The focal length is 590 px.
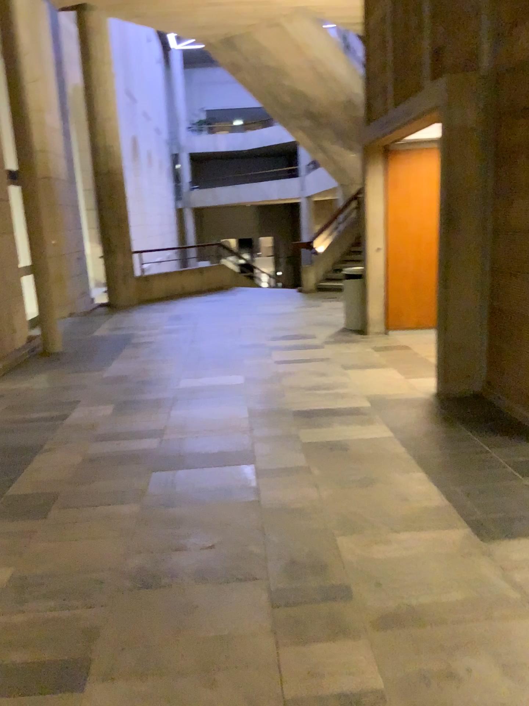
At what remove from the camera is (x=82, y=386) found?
4.98 m

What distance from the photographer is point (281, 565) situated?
92.6 inches

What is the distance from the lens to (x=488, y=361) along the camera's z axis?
420 cm

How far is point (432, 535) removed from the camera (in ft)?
8.22

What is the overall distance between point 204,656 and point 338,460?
1.60 m

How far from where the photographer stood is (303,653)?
1870mm

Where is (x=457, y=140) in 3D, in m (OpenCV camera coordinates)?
(1.37, -1.44, 4.12)

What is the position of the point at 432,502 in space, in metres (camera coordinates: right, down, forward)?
(0.80, 0.74, 2.78)

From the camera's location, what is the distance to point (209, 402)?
4465 millimetres

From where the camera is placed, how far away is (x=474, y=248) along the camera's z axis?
4.20 metres

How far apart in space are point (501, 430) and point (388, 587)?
6.00 ft

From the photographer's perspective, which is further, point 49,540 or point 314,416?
point 314,416

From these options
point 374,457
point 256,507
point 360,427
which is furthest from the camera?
point 360,427

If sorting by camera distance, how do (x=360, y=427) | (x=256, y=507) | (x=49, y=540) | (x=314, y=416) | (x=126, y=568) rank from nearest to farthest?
(x=126, y=568) → (x=49, y=540) → (x=256, y=507) → (x=360, y=427) → (x=314, y=416)

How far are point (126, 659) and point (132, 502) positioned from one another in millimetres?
1109

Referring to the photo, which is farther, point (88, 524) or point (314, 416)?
point (314, 416)

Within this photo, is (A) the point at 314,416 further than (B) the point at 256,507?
Yes

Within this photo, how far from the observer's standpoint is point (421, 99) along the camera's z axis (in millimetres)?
4242

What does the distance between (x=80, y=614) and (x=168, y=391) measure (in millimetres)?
2727

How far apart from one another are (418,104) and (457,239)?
3.36 ft

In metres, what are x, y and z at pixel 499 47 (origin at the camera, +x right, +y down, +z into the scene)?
(1.50, -1.89, 3.73)

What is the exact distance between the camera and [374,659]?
1.83m

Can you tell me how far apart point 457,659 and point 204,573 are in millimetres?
980
